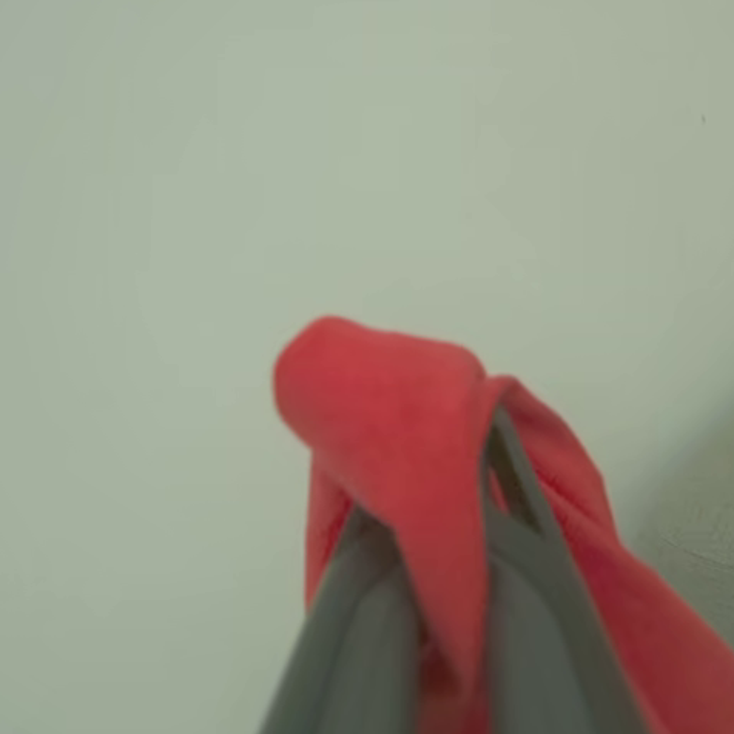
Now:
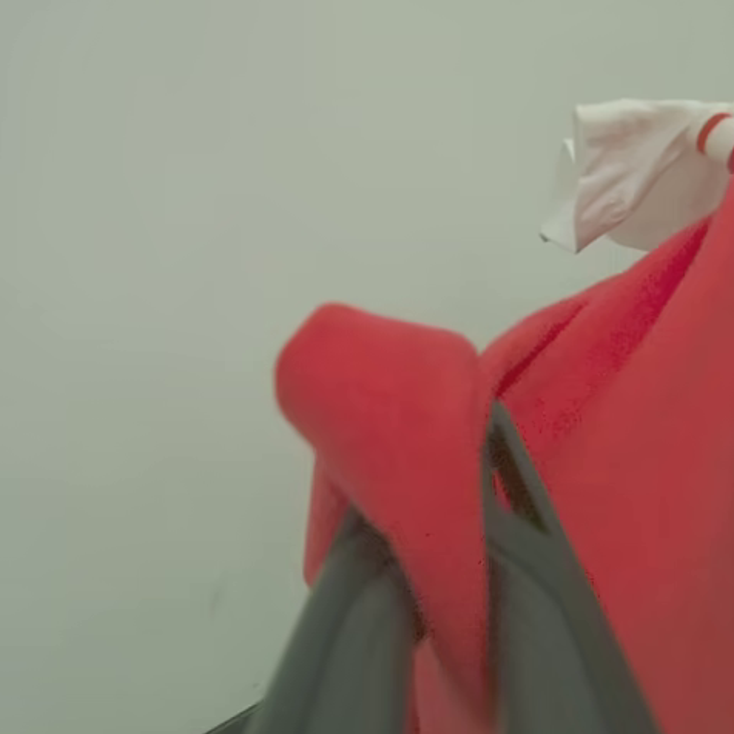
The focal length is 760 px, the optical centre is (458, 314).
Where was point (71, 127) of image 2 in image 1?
[179, 381]
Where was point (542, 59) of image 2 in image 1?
[569, 173]
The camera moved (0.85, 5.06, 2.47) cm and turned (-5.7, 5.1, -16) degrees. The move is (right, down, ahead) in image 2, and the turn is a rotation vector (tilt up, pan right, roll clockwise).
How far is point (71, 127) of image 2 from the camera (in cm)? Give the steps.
Match in image 1: (179, 381)
Lens distortion: small
Corrected for the turn = (179, 381) rotated by (5.7, -5.1, 16) degrees = (102, 215)
Disparity in y = 215 − 127 = 88 px
Pixels from centre = 215 − 314 = -99 px
Depth = (focal length × move down − pixels from centre × move ahead) ÷ disparity = (760 × 5.06 − (-99) × 2.47) ÷ 88 = (3845.6 − (-244.53)) ÷ 88 = 4090.13 ÷ 88 = 46.5 cm
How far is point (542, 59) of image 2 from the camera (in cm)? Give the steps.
Match in image 1: (569, 173)
Lens distortion: small
Corrected for the turn = (569, 173) rotated by (5.7, -5.1, 16) degrees = (548, 123)
Disparity in y = 123 − 59 = 64 px
Pixels from centre = 123 − 314 = -191 px
Depth = (focal length × move down − pixels from centre × move ahead) ÷ disparity = (760 × 5.06 − (-191) × 2.47) ÷ 64 = (3845.6 − (-471.77)) ÷ 64 = 4317.37 ÷ 64 = 67.5 cm
